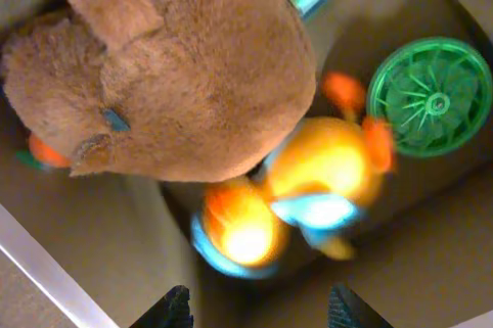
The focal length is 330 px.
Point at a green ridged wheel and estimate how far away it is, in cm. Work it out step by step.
Pixel: (431, 88)
Opposite edges: (398, 51), (468, 139)
Span in the image = √((468 - 398)² + (139 - 51)²) = 112 px
Physical span ≈ 5.1 cm
Distance from the camera = focal length × physical span / span in the image = 330 × 5.1 / 112 = 15.0 cm
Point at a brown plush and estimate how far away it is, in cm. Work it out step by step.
Pixel: (196, 65)
Opposite edges: (4, 90), (314, 90)
Span in the image = 314 - 4 = 310 px
Physical span ≈ 11.2 cm
Distance from the camera = focal length × physical span / span in the image = 330 × 11.2 / 310 = 11.9 cm
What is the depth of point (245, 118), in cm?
12.3
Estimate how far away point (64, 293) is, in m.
0.129
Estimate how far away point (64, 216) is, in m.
0.145
